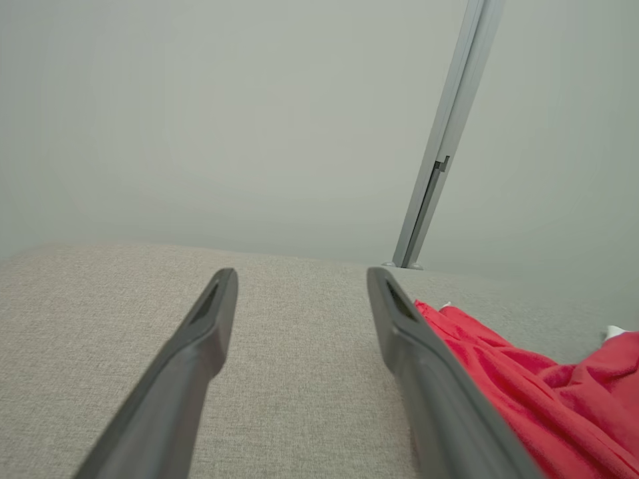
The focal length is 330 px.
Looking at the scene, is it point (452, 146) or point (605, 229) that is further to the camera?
point (605, 229)

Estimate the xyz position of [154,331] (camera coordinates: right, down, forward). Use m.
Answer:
(-0.146, 0.082, 0.284)

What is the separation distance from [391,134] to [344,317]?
1.455 ft

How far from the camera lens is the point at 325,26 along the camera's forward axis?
558 mm

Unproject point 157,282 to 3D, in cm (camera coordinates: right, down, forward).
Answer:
(-17.9, 4.8, 35.7)

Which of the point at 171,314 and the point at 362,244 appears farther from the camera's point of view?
the point at 362,244

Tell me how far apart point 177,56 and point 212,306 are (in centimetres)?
60.3

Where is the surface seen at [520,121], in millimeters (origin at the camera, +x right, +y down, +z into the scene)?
(415, -244, 677)

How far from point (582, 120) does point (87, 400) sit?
36.31 inches

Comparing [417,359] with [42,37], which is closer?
[417,359]

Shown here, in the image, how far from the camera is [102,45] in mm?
514

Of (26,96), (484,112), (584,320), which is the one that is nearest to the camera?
(584,320)

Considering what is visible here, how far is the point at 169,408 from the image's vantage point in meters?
0.062

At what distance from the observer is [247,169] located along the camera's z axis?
64.8cm

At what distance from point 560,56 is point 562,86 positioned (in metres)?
0.058

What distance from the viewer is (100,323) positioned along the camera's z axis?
0.284 metres

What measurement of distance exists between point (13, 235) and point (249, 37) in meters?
0.620

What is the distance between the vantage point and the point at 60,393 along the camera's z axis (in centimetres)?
21.7

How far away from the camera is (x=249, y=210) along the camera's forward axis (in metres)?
0.686

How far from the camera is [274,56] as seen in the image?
0.567m

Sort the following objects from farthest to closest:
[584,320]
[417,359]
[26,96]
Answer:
1. [26,96]
2. [584,320]
3. [417,359]

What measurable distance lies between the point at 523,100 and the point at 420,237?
13.75 inches

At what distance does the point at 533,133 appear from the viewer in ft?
2.260
